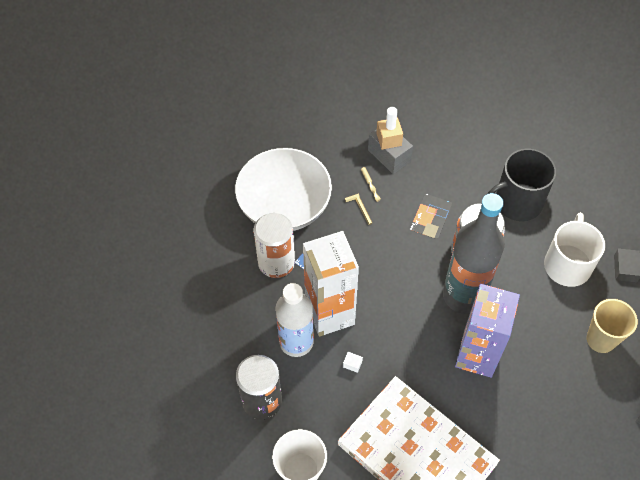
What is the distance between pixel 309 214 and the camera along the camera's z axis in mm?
1602

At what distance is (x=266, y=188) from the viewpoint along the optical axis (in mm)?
1637

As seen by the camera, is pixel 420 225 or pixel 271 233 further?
pixel 420 225

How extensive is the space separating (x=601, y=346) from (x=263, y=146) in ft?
2.384

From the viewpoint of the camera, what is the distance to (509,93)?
175.7 centimetres

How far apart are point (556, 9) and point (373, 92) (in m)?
0.463

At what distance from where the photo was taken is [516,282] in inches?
60.64

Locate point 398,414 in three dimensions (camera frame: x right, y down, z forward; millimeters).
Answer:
(126, 281, 1396)

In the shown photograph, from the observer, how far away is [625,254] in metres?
1.539

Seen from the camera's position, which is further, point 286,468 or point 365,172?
point 365,172

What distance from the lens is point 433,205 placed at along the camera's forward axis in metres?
1.622

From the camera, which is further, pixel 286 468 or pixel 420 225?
pixel 420 225

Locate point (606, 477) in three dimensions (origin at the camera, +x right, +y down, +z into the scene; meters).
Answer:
(0.452, 0.374, 1.366)

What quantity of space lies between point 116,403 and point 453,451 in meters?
0.554

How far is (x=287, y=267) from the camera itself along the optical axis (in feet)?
5.004

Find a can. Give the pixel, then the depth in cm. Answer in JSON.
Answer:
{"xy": [274, 245], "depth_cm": 144.4}

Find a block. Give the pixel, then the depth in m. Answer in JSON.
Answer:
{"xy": [627, 265], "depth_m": 1.528}

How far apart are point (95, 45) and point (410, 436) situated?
105.3 cm

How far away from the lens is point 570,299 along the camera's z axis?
1.523 meters
